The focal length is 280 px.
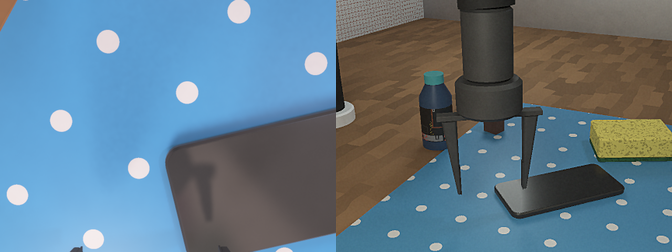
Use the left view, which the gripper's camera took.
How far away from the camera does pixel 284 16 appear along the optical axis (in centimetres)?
16.6

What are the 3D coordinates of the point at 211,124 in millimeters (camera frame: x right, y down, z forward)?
(27, -1, 174)

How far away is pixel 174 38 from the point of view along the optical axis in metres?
0.167

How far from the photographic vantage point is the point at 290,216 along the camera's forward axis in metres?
0.173

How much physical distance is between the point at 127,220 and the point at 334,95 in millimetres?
152

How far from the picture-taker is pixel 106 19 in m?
0.166

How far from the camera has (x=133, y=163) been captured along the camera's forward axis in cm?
17.7

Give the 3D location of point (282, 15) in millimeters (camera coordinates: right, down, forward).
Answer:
(68, -65, 166)

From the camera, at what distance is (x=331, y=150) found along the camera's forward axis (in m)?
0.168

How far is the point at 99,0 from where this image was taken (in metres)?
0.164

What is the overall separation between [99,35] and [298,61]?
0.121 meters

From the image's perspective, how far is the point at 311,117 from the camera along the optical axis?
166 millimetres

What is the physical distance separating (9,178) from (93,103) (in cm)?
7.3

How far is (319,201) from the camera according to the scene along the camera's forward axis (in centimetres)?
17.2

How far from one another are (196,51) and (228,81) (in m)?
0.027

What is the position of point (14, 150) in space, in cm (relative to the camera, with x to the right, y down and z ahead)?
(-9.6, 1.5, 17.5)

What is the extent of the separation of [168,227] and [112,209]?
3.8cm

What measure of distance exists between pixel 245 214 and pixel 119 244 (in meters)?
0.084
